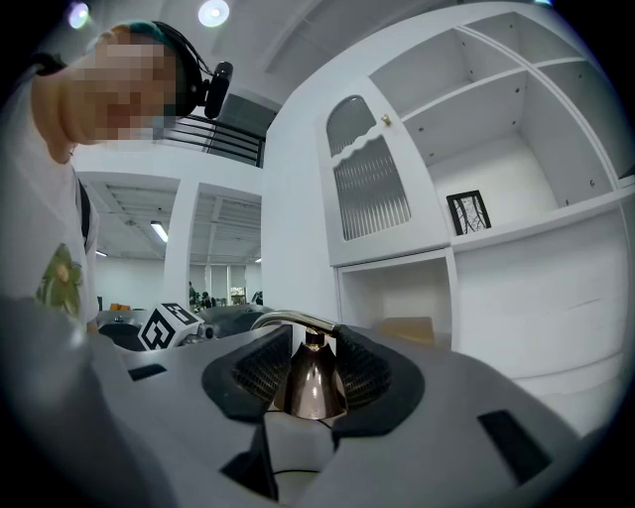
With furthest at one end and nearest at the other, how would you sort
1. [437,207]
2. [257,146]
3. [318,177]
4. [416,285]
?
[257,146], [318,177], [416,285], [437,207]

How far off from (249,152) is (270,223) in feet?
4.876

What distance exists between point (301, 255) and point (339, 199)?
0.652 meters

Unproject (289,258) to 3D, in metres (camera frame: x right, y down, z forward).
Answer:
(-0.218, 0.048, 1.145)

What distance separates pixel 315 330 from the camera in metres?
0.107

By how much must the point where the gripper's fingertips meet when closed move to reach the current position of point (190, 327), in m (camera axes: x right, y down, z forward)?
(-0.172, 0.053, 0.053)

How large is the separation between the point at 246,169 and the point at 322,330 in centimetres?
218.2

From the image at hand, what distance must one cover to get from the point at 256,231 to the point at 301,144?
253.1 centimetres

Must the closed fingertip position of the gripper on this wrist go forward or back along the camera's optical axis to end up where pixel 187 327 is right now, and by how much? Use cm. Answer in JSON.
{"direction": "forward", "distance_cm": 4.7}

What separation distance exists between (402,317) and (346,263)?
319 mm

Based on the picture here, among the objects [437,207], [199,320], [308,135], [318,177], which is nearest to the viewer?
[199,320]

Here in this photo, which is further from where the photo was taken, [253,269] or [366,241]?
[253,269]

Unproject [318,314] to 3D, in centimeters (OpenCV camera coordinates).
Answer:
(0.9, 36.6, 84.8)

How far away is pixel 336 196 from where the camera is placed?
421 mm

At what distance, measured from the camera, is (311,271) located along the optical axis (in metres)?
0.929

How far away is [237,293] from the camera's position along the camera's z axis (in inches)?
204.58

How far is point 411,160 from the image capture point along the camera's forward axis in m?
0.255

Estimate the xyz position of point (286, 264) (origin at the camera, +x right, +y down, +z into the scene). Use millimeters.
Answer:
(-249, 97, 1178)

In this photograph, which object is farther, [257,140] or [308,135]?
[257,140]

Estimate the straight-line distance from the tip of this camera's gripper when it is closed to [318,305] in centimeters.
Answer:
79.0

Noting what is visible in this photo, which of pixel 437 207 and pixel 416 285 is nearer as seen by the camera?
pixel 437 207

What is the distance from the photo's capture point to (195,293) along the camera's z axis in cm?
439.5

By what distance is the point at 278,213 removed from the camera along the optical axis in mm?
1355

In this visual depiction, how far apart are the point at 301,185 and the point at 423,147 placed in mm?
883

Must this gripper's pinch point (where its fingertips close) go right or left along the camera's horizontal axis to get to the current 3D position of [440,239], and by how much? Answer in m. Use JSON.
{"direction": "right", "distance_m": 0.221}

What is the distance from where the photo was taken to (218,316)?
0.719 metres

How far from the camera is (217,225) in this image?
258.8 centimetres
